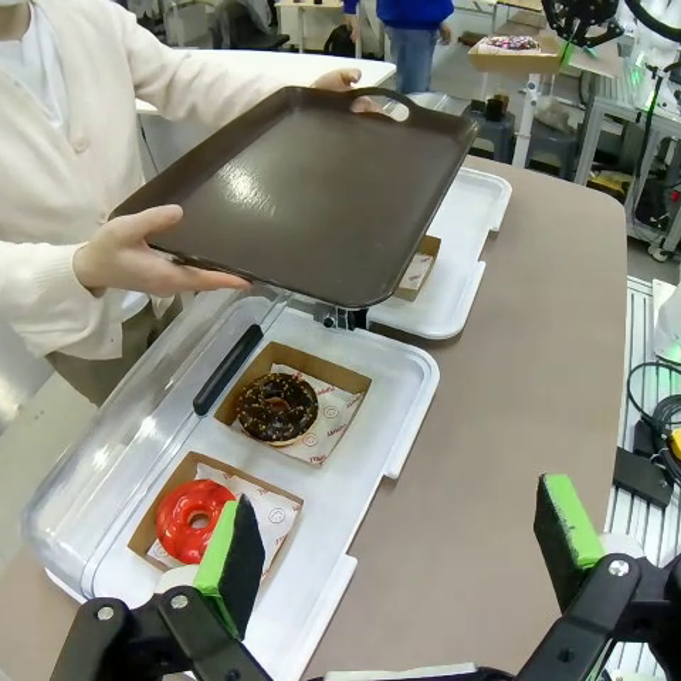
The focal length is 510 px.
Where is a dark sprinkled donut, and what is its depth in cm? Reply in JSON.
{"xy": [277, 407], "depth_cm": 57.8}
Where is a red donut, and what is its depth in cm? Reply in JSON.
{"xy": [196, 500], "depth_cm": 49.2}
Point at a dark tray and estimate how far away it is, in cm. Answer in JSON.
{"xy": [312, 197], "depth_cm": 53.7}
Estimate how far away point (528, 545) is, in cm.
50.1
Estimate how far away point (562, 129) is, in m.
2.425
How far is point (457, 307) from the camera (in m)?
0.702
